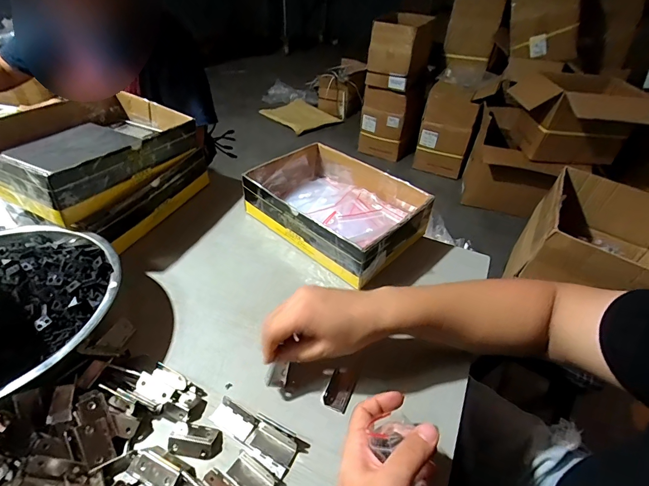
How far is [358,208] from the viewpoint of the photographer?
1.838 ft

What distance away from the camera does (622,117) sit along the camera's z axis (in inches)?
60.08

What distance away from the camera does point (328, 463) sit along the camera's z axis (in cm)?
33.1

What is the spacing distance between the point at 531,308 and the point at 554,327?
29 mm

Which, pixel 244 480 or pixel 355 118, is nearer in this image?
pixel 244 480

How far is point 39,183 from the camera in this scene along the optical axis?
413 millimetres

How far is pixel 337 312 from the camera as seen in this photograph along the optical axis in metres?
0.334

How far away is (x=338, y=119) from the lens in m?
2.748

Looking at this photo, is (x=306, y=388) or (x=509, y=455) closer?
(x=306, y=388)

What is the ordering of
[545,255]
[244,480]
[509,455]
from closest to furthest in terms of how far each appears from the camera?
[244,480] → [509,455] → [545,255]

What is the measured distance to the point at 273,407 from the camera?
36.6 cm

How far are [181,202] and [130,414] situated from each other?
1.163 feet

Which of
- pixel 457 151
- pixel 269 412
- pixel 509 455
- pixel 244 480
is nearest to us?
pixel 244 480

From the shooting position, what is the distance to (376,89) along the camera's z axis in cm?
208.4

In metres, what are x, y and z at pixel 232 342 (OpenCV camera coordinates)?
(-0.108, 0.118, 0.424)

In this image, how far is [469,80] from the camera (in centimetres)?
203.7

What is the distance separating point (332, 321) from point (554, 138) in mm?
1734

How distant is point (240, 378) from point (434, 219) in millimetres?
740

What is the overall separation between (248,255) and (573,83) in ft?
6.489

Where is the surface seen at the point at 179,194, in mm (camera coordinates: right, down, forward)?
(-242, -80, 599)

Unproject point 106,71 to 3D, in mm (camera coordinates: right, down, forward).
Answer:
(-489, -384, 808)

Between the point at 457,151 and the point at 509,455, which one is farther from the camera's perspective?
the point at 457,151

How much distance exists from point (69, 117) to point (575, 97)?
1680mm
